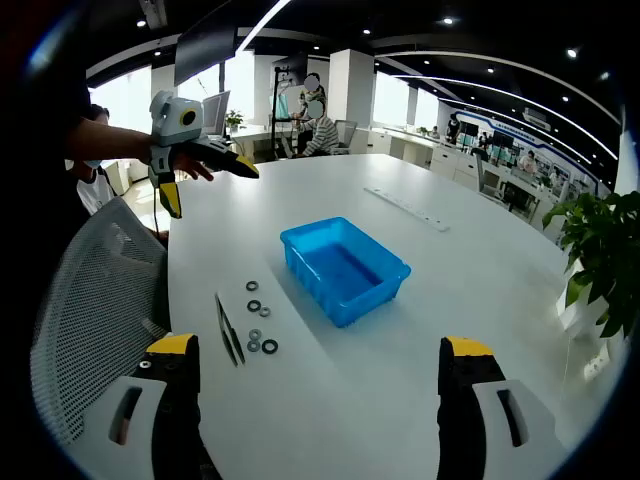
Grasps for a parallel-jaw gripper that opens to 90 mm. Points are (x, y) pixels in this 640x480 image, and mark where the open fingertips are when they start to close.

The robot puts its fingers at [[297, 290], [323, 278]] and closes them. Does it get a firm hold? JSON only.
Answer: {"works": true}

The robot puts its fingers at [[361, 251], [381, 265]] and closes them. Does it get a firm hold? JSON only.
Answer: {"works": false, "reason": "too_narrow"}

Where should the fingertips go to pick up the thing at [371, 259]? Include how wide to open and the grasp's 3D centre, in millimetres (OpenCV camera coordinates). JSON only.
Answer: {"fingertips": [[346, 297], [363, 334]], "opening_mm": 57, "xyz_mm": [39, 82, 239]}

